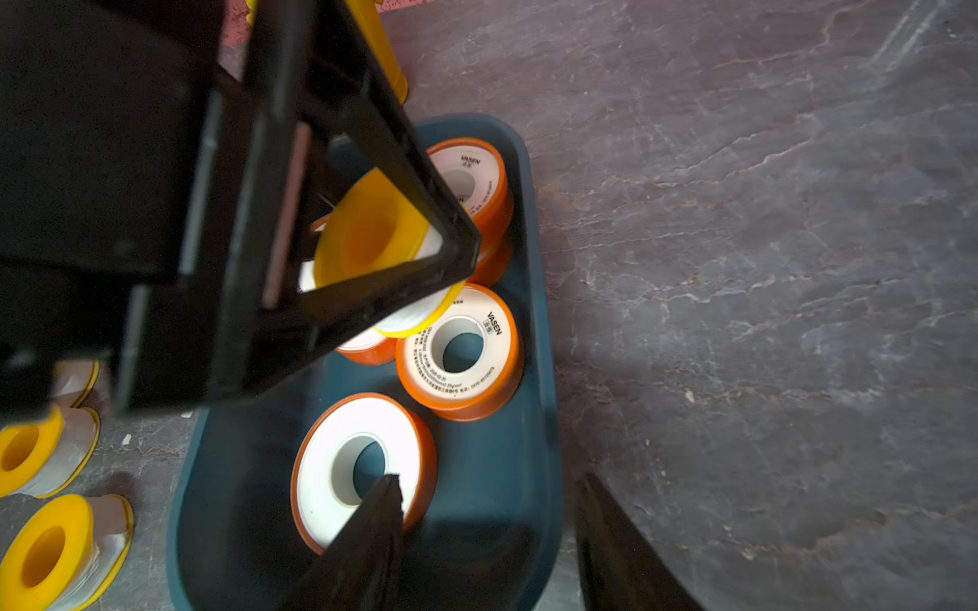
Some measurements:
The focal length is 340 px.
How far apart sideways are the gripper tips and the yellow roll near 83,544, and in what direction? Give it in mm. Roughly is fine. Format: JSON Use signs: + is right.
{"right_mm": -225}

I'm the arm. In my wrist camera, how far is the yellow roll near 83,544 above or below where I'm pointing? Give it in mm. Roughly is fine. Format: JSON Use signs: + is down.
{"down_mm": 113}

